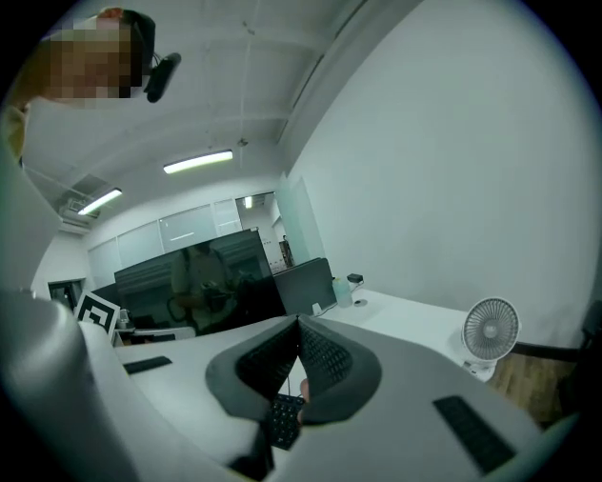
**Is point column 243, row 128 out past 100 cm from the camera? Return a boolean.**
true

**How far off is point column 233, row 155 from whoever took this picture (cm)? Reply in plain English.**
The depth is 270 cm.

**Along the viewing direction, how far away is point column 232, row 188 (cm)? Reply in plain English.**
268 cm from the camera.

**From where this photo was taken, how far away is point column 230, row 228 (cm)? Reply in plain English.**
Estimated at 261 cm.

**Looking at this photo, what's the depth of point column 210, row 130 (cm)? Reply in plain English.**
Roughly 205 cm from the viewpoint.

**please estimate depth for point column 299, row 113
Measure in cm. Reply in plain English.**
I'd say 210 cm.

